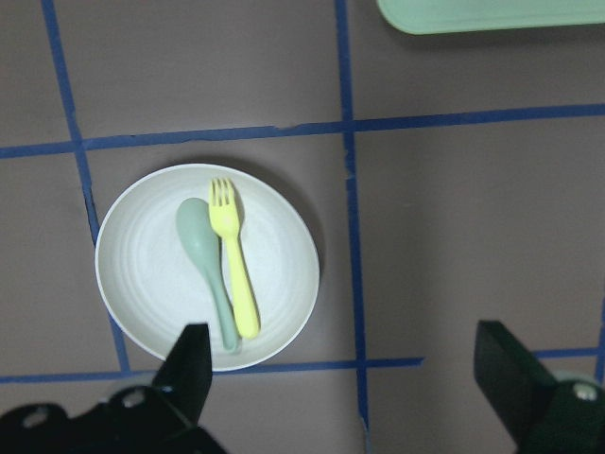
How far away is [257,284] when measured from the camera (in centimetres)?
41.9

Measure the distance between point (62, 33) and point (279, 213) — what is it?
23.1cm

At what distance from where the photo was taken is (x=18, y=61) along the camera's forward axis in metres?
0.367

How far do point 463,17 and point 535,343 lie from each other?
31.3 centimetres

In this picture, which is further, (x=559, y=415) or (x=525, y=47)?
(x=525, y=47)

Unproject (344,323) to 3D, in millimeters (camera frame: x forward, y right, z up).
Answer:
(436, 34, -97)

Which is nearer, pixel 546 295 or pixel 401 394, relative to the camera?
pixel 546 295

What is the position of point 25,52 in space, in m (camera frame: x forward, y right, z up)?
(0.365, -0.237, 0.144)

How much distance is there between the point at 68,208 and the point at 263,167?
0.601ft

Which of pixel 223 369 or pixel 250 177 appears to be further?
pixel 223 369

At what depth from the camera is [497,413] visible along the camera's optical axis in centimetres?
12.8

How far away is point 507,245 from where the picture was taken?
0.410 m

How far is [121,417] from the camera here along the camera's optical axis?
0.093 m

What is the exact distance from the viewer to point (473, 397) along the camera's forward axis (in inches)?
17.97

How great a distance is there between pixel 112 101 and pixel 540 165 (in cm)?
37.5

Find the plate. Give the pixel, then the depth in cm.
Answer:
(142, 275), 41.7 cm

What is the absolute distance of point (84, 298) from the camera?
1.411 ft

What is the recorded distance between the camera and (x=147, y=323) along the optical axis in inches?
16.68
